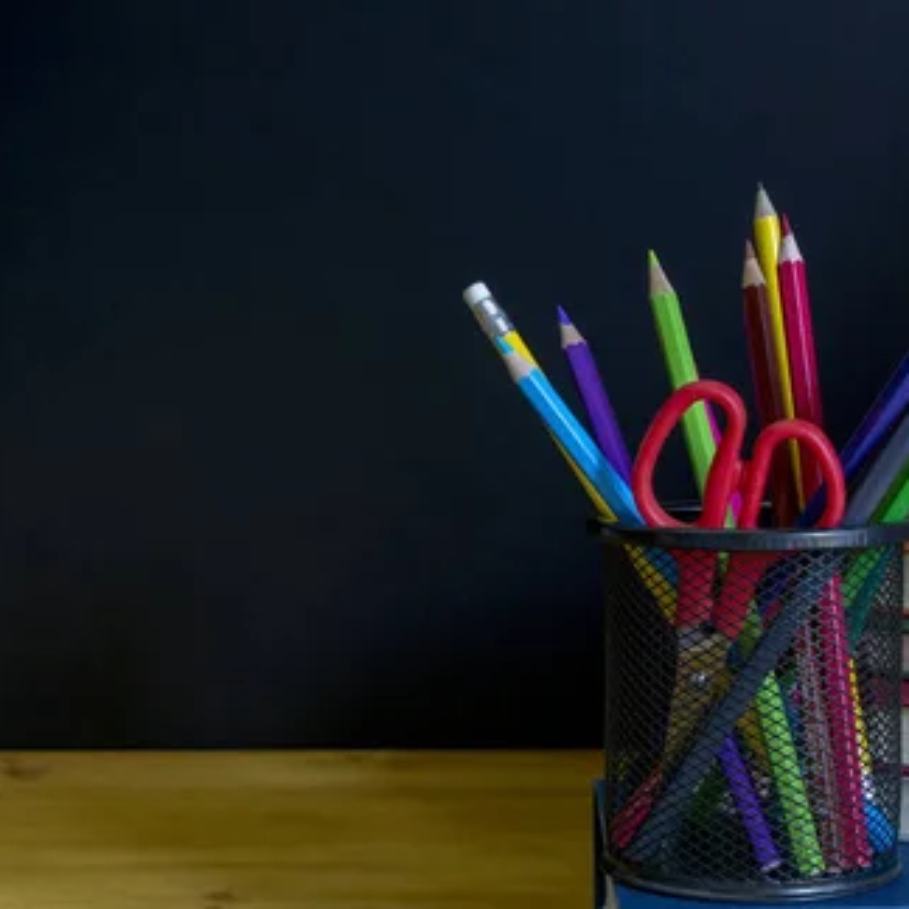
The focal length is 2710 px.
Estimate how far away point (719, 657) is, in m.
0.72
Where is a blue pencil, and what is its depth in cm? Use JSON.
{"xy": [896, 394], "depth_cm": 72.4}
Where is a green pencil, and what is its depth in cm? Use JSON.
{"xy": [680, 368], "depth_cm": 75.2}
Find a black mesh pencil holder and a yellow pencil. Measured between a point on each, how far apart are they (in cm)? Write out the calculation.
Black mesh pencil holder: at (753, 708), depth ≈ 71.3 cm
Yellow pencil: at (775, 321), depth ≈ 74.3 cm
Offset across the image ≈ 10.5 cm
Depth offset = 74.3 - 71.3 = 3.0 cm
Distance = √(offset across the image² + depth offset²) = √(10.5² + 3.0²) = 10.9 cm
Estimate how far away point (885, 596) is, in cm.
73.8
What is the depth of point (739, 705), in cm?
70.9
